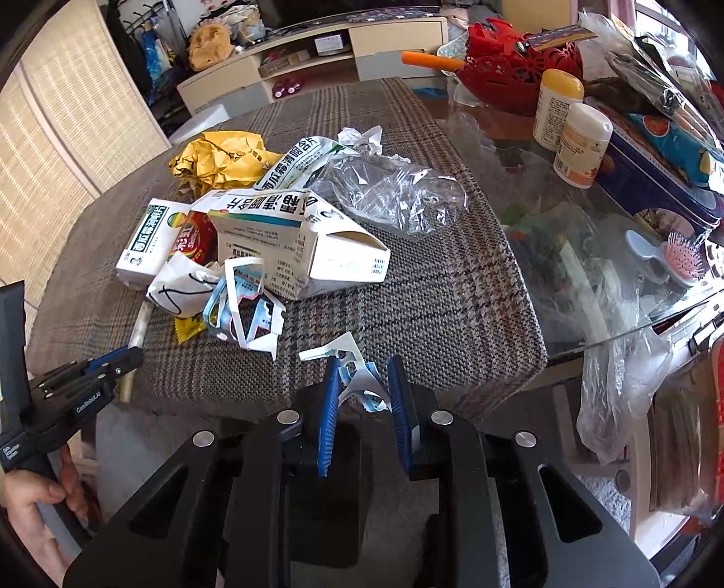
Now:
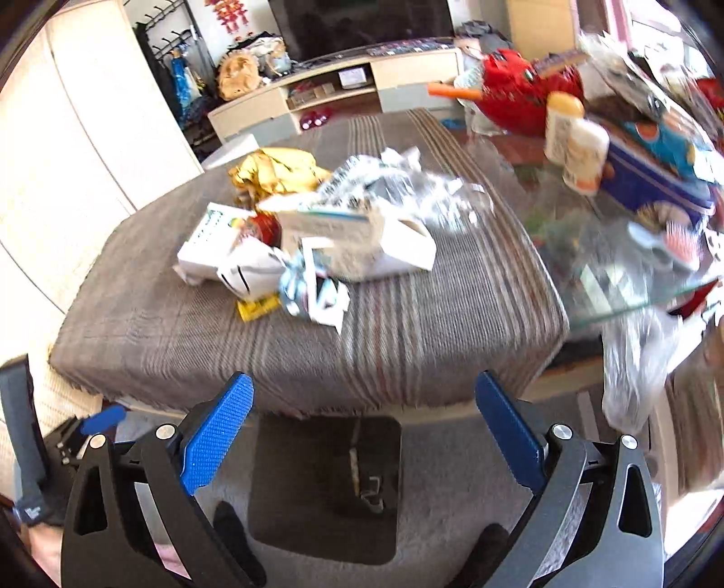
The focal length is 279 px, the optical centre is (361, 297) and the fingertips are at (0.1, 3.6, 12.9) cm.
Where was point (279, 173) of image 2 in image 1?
[220, 162]
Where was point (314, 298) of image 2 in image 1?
[241, 325]
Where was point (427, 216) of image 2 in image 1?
[383, 214]
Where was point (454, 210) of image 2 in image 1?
[417, 205]
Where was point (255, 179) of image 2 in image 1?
[194, 170]
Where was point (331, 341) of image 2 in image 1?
[267, 371]
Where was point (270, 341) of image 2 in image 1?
[207, 364]
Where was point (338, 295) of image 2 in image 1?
[272, 318]
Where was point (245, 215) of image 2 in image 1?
[186, 210]
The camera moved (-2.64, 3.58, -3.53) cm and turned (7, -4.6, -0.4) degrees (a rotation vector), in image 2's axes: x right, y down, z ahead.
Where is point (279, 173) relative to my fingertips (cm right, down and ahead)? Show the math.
Same point in image 1: (220, 162)
Lens distortion: too large to triangulate
Estimated depth ≈ 28.1 cm
Right of the camera ≈ -9.1 cm
Down from the camera ≈ -13.8 cm
Offset = (right, down, depth) - fingertips = (-9.1, -13.8, 28.1) - (0.1, 3.6, 12.9) = (-9.2, -17.4, 15.2) cm
Between the fingers? no
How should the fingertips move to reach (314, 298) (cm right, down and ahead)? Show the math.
Same point in image 1: (241, 325)
Lens distortion: small
Corrected for the turn = (241, 325) rotated by (-7, 4.6, 0.4) degrees = (264, 358)
Parallax in y = 358 - 298 = 60 px
Pixels from centre = 358 - 297 = 61 px
Depth = (focal length · move down - pixels from centre · move ahead) / parallax = (279 · 3.58 - 61 · (-3.53)) / 60 = (998.82 - (-215.33)) / 60 = 1214.15 / 60 = 20.2 cm
Right of the camera = (x - centre x) · depth / focal length = (314 - 361) · 20.2 / 279 = -3.4 cm
Down from the camera = (y - centre y) · depth / focal length = (298 - 297) · 20.2 / 279 = 0.1 cm
Offset = (right, down, depth) - fingertips = (-3.4, 0.1, 20.2) - (0.1, 3.6, 12.9) = (-3.5, -3.5, 7.3) cm
Between the fingers? no
